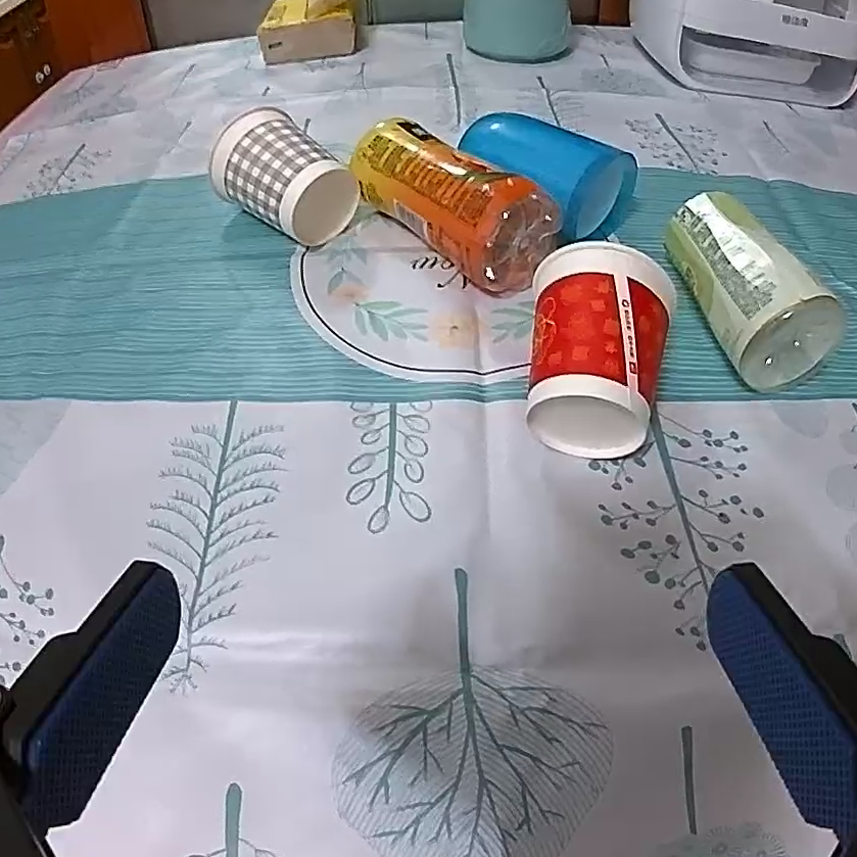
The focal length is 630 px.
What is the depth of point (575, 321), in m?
0.26
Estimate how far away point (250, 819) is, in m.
0.18
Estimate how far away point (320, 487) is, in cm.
27.2
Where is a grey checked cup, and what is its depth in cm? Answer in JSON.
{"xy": [283, 174], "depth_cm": 34.3}
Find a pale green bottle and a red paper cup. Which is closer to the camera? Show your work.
Pale green bottle: at (753, 286), depth ≈ 27.3 cm
Red paper cup: at (600, 347), depth ≈ 24.7 cm
Comparison: 24.7 < 27.3
Closer: red paper cup
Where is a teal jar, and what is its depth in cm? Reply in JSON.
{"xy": [518, 0], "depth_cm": 52.6}
